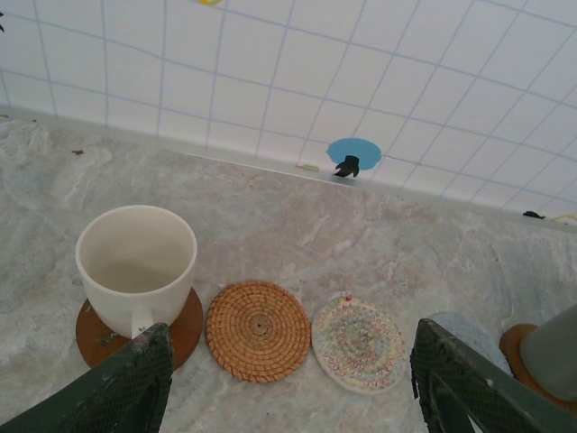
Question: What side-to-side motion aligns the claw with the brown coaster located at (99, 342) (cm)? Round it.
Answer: 16cm left

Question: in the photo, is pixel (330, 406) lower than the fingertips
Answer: yes

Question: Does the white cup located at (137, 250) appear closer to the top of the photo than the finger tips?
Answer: yes

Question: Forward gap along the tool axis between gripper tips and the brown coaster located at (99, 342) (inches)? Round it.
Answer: around 6in

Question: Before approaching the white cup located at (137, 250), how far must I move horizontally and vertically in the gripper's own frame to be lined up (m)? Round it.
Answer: 0.13m left, 0.09m down

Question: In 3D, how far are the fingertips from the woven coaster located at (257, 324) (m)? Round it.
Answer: around 0.27m

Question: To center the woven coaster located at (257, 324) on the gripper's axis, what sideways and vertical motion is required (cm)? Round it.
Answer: 3cm left, 19cm down

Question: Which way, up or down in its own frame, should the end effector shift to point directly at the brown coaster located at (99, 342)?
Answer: down

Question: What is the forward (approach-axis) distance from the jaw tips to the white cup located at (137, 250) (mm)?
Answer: around 182mm

